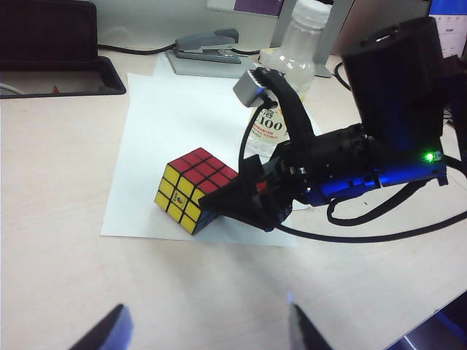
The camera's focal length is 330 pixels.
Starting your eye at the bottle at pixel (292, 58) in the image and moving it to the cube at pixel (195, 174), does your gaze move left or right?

left

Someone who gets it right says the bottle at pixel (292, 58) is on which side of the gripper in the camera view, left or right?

right

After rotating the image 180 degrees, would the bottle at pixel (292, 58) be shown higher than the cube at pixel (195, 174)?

no

